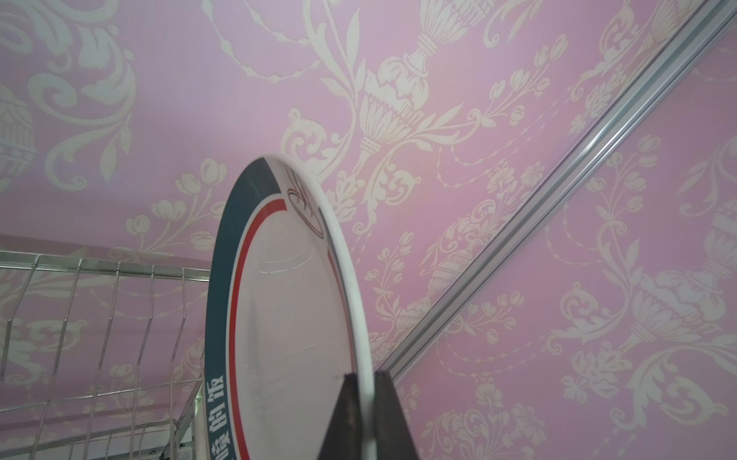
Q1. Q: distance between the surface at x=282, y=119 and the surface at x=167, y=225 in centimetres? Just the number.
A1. 14.6

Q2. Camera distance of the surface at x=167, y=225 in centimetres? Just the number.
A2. 27.3

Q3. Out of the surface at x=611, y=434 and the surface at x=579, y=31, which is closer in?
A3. surface at x=579, y=31

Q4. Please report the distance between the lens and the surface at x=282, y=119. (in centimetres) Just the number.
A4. 25.8

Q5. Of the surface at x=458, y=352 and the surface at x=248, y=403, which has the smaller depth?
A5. surface at x=248, y=403

